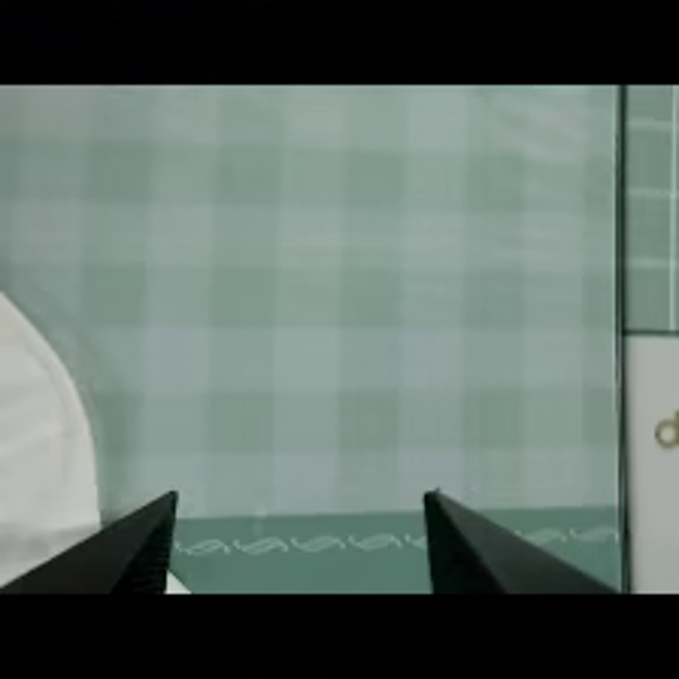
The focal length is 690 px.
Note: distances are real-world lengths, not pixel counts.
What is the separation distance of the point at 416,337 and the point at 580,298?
0.115m

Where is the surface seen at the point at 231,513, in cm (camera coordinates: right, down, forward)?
(-4.0, 8.6, 43.9)

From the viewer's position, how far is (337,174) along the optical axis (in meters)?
0.453

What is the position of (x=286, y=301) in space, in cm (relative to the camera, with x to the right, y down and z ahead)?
(-0.5, -4.9, 44.8)

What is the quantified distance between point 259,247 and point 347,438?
0.135m

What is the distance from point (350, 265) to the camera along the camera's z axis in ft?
1.483

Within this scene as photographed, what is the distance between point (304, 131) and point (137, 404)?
0.676 ft

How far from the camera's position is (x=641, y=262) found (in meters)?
0.468

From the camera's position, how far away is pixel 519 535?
45.7 centimetres

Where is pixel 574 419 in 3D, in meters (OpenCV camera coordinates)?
(0.186, 0.028, 0.461)

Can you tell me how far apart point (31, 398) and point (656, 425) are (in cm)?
40.7

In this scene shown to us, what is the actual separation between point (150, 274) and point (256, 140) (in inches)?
4.34

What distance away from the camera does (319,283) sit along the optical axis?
450mm

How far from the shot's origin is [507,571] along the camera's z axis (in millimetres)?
143

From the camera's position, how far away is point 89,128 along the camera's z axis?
1.435 ft

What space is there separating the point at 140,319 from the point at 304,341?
10.5 cm

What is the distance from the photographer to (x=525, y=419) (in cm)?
45.8

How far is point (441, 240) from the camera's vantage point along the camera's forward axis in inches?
18.02
